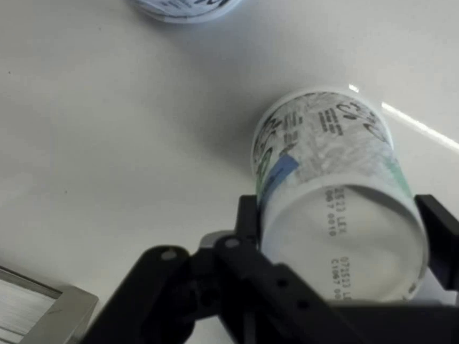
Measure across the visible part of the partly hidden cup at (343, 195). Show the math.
Actual span ≈ 5.6 cm
Opposite edges: (259, 205), (408, 188)
Span in the image = √((408 - 259)² + (205 - 188)²) = 150 px
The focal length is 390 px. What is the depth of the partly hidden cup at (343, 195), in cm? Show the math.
Depth = focal length · actual span / span in the image = 390 · 5.6 / 150 = 14.6 cm
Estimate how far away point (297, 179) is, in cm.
14.4
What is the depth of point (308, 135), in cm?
16.7
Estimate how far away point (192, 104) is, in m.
0.250
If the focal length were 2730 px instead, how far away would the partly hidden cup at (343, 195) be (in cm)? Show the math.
Depth = focal length · actual span / span in the image = 2730 · 5.6 / 150 = 101.9 cm
